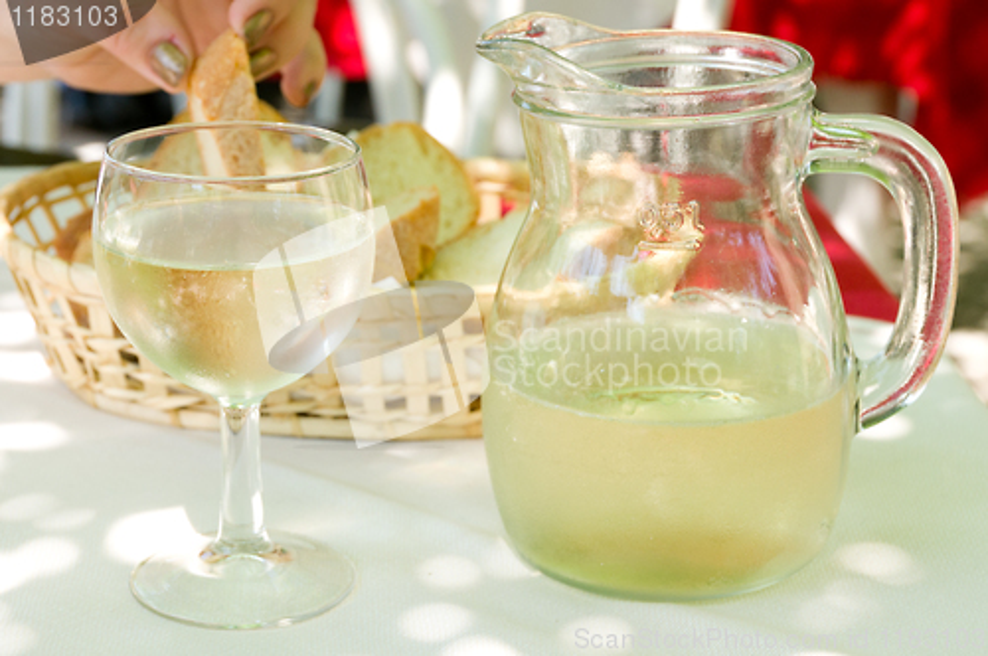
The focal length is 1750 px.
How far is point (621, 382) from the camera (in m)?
0.54
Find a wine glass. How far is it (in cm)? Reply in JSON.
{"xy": [236, 325], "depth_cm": 50.2}
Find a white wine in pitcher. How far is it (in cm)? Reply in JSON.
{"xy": [666, 451], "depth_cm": 51.0}
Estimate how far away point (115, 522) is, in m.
0.58
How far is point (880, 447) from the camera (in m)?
0.65
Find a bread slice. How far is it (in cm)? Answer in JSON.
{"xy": [226, 103], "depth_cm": 68.1}
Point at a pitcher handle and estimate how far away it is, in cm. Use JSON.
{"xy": [921, 247], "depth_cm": 53.7}
